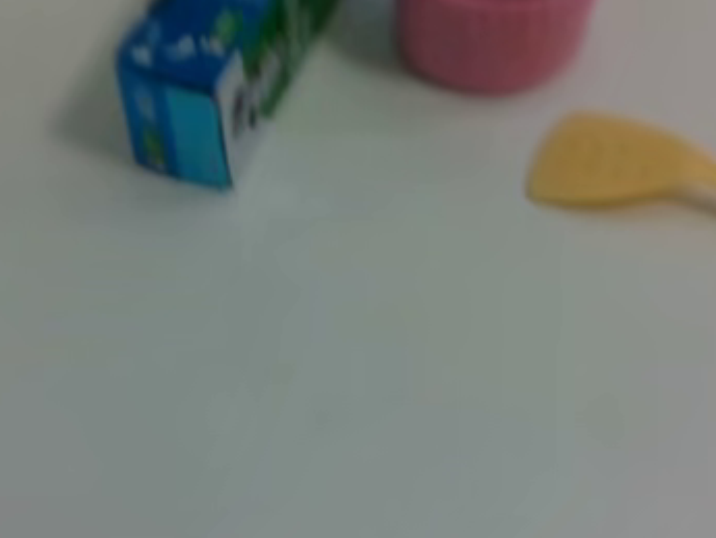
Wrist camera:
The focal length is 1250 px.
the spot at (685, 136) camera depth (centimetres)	50.4
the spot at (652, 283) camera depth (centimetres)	45.9
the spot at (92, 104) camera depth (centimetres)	50.6
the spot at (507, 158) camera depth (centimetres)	49.4
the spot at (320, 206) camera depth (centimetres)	47.7
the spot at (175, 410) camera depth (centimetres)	42.3
